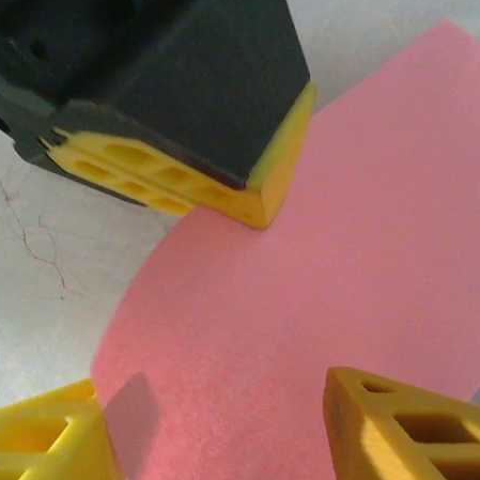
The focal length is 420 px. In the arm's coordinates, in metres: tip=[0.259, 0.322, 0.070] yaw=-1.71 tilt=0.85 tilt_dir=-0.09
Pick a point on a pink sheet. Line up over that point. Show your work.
Pink sheet: at (413, 253)
Spot straight below the gripper: (237, 398)
Gap right in the picture ≈ 0.065 m
Gap up in the picture ≈ 0.048 m
Picture right, in the arm's axes = (cos(yaw), sin(yaw)) = (cos(-1.71), sin(-1.71)) = (-0.139, -0.990)
Picture up, in the arm's axes = (-sin(yaw), cos(yaw)) = (0.990, -0.139)
Move = gap right · picture right + gap up · picture up = 0.065 · (-0.139, -0.990) + 0.048 · (0.990, -0.139) = (0.038, -0.071) m
New position = tip + move = (0.259, 0.322) + (0.038, -0.071) = (0.297, 0.251) m
Length of the move = √(0.038² + (-0.071)²) = 0.081 m
Lined up already (within 0.02 m)? 0.081 ≥ 0.02, so no
